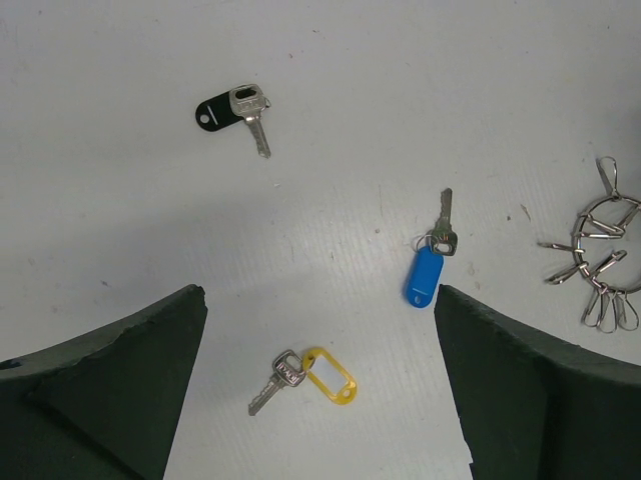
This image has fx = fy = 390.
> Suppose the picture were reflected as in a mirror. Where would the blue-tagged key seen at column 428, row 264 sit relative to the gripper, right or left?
left
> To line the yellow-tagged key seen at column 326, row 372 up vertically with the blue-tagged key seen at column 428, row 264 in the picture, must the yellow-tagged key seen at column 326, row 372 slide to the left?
no
